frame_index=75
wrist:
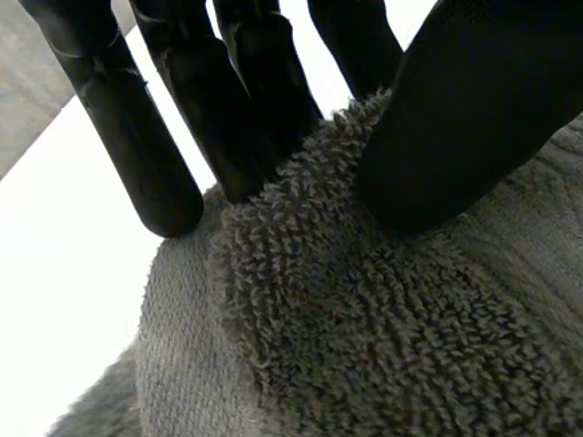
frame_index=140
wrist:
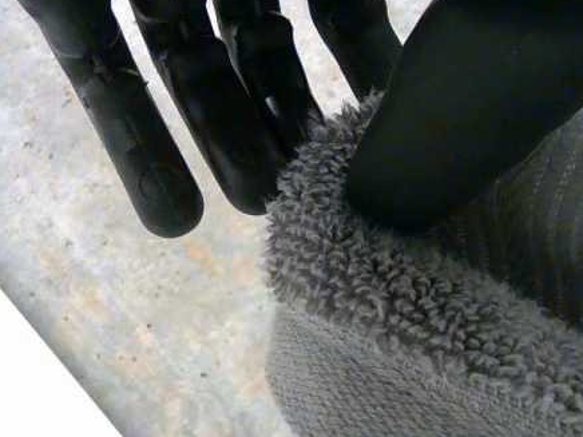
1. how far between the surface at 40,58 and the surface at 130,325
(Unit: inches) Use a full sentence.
The straight-line distance between the surface at 40,58 and the surface at 130,325 is 15.5 inches.
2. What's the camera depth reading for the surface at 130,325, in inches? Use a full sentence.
In camera coordinates, the surface at 130,325 has a depth of 26.8 inches.
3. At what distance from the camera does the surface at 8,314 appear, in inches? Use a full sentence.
Seen from the camera, the surface at 8,314 lies at a depth of 26.5 inches.
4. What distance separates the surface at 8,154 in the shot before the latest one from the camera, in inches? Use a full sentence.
The surface at 8,154 in the shot before the latest one appears at a camera distance of 19.4 inches.
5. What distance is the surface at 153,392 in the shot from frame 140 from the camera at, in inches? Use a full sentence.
From where the picture was taken, the surface at 153,392 in the shot from frame 140 is about 26.3 inches away.
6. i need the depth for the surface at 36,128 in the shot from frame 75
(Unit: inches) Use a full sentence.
The estimated depth of the surface at 36,128 in the shot from frame 75 from the camera is 20.0 inches.
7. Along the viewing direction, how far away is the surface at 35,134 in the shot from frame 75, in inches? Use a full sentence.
The range from the camera to the surface at 35,134 in the shot from frame 75 is 20.0 inches.
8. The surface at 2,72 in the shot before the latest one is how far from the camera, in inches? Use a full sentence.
Seen from the camera, the surface at 2,72 in the shot before the latest one lies at a depth of 19.1 inches.
